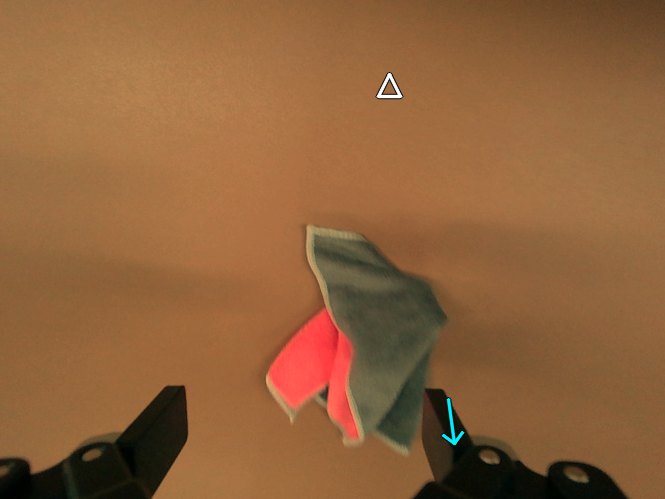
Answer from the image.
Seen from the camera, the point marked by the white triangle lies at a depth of 30.3 centimeters.
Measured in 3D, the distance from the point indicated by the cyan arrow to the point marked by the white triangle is 26.1 centimeters.
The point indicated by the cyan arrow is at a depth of 11.3 centimeters.
